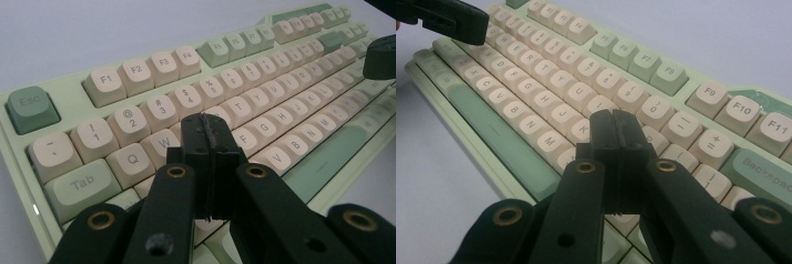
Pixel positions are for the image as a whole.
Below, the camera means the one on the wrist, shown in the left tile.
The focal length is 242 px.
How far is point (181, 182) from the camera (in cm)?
6.8
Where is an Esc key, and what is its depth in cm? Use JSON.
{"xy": [31, 108], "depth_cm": 10.8}
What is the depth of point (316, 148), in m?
0.154
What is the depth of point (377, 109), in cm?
18.9
